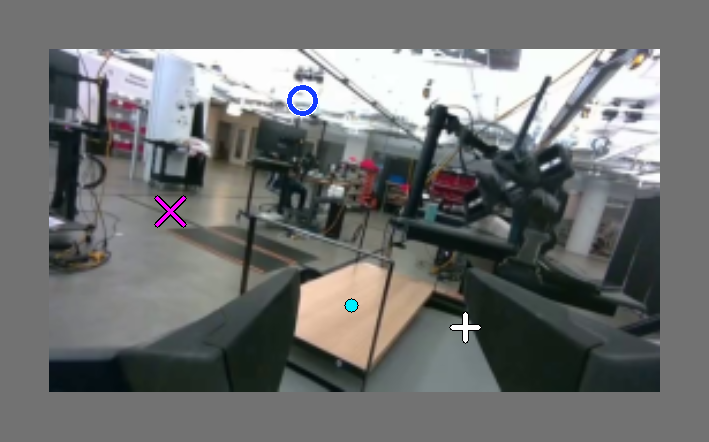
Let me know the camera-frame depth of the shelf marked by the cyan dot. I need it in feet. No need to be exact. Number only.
2

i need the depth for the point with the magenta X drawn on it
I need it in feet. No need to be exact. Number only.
11

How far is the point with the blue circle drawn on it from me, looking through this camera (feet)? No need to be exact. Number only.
15

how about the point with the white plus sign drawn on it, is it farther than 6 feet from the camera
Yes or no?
No.

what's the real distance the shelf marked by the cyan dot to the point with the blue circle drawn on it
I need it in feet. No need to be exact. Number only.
15

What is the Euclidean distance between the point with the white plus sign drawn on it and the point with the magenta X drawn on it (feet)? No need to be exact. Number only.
11

